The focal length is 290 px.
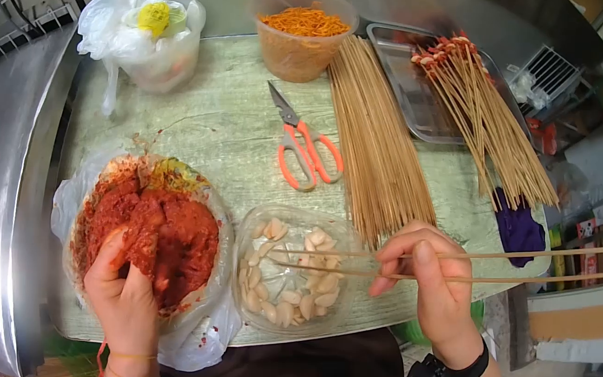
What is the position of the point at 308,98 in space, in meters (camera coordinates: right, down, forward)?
(0.015, -0.152, 0.468)

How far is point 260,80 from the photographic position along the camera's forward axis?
0.47m

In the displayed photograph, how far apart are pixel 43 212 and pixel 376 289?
442 mm

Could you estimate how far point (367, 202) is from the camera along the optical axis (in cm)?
41.0

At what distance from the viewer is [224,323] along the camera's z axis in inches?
12.01

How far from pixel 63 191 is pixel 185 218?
0.689 feet

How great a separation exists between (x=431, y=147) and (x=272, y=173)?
0.964 ft

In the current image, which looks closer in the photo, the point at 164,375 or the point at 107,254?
the point at 107,254

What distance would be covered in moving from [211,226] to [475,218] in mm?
441

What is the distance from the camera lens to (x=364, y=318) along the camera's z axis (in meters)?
0.36

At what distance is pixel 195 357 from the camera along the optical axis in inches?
11.25

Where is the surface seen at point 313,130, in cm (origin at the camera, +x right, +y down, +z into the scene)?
(1.9, -9.0, 43.8)

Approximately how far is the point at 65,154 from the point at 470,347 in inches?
25.02

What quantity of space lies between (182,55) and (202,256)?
310 mm

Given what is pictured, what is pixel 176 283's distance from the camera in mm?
283

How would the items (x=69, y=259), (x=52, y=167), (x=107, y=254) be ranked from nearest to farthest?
(x=107, y=254), (x=69, y=259), (x=52, y=167)

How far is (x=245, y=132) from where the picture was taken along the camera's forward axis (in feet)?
1.40

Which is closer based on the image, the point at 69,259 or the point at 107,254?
the point at 107,254

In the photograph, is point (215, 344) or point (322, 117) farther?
point (322, 117)

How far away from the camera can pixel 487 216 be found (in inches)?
17.85

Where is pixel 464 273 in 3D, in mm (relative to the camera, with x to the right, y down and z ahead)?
(130, 62, 190)

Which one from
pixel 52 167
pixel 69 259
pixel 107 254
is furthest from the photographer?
pixel 52 167

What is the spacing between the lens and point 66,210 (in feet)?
0.99
